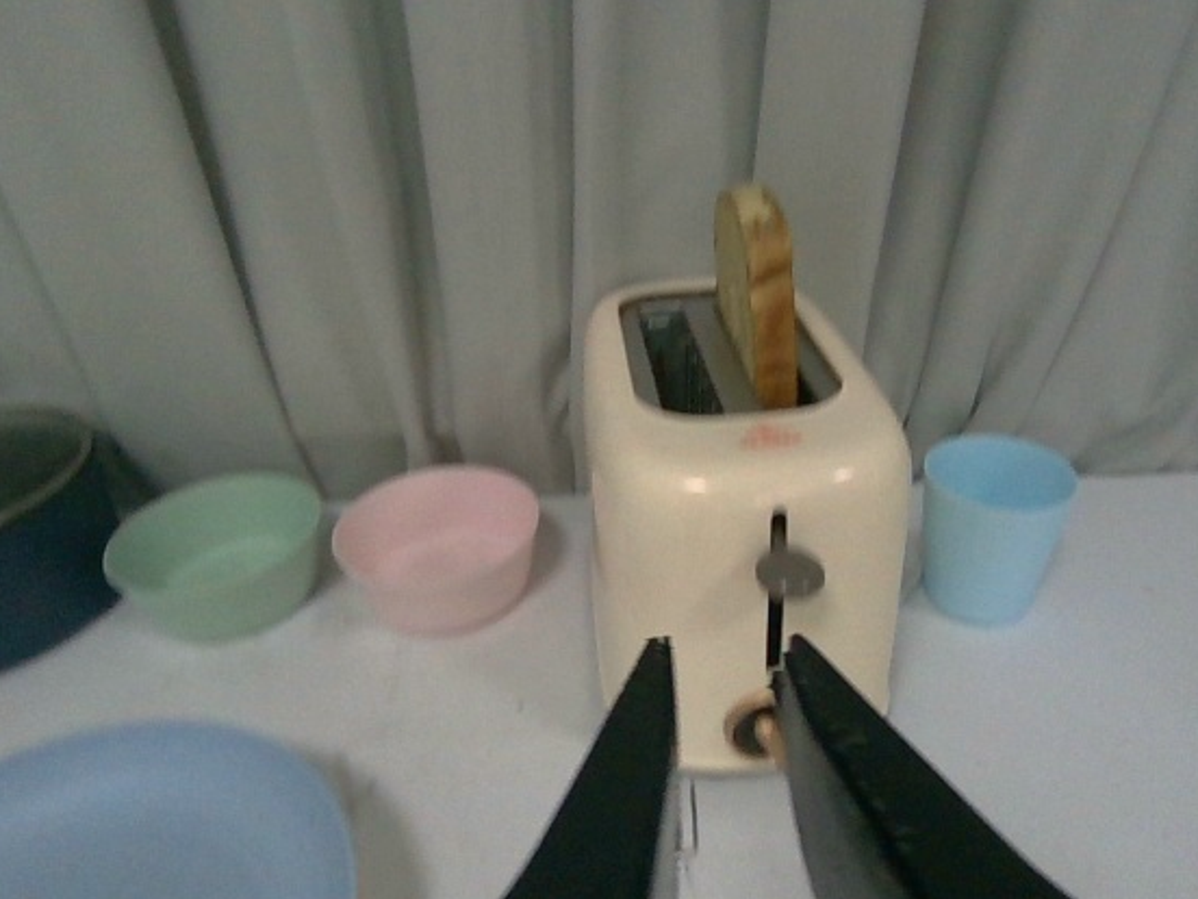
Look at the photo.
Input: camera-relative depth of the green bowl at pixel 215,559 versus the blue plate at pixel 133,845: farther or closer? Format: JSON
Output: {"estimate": "farther"}
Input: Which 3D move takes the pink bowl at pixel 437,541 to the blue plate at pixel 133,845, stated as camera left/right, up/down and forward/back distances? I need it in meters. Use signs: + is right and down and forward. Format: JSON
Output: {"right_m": -0.089, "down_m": 0.111, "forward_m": -0.187}
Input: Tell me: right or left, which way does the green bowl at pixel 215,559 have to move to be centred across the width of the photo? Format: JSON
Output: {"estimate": "right"}
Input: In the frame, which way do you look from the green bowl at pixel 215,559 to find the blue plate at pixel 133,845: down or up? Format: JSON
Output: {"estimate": "down"}
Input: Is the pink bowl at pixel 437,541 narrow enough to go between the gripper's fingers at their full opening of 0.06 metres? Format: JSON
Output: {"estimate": false}
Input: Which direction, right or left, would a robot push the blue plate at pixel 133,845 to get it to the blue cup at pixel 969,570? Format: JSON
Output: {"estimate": "right"}
